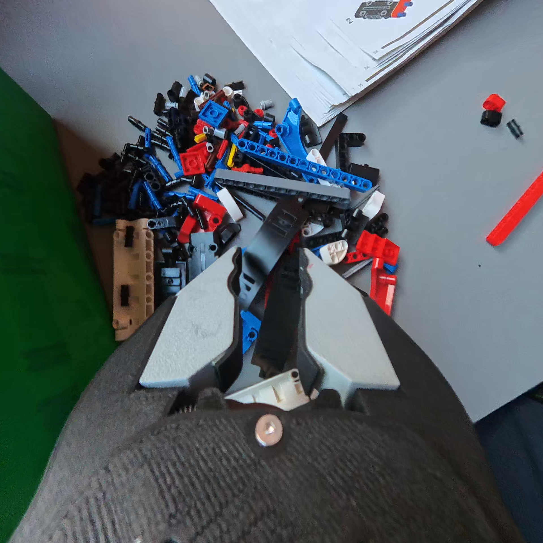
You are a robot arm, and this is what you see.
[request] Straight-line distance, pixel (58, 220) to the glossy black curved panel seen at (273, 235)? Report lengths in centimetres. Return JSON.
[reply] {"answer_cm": 13.8}
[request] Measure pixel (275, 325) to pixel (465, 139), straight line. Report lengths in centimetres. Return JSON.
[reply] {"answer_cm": 23.0}
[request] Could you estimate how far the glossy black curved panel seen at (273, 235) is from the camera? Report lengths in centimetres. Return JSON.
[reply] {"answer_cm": 15.7}
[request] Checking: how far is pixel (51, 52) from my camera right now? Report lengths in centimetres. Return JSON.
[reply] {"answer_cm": 18.6}
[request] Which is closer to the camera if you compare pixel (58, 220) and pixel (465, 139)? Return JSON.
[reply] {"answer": "pixel (58, 220)"}
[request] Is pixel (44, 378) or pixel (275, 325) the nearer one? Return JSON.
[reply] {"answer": "pixel (44, 378)"}
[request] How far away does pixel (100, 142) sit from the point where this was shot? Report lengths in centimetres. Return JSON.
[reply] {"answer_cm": 18.2}
